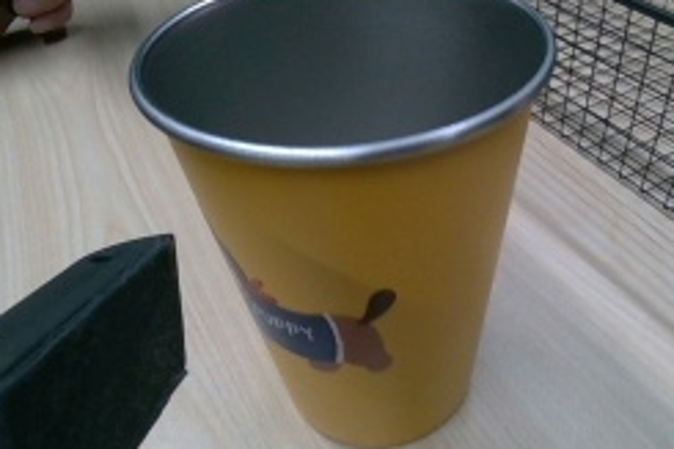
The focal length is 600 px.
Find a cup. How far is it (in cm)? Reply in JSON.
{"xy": [337, 86], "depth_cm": 16.9}
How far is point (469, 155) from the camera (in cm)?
10.3
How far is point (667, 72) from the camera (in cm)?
34.1
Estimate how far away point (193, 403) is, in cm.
18.5
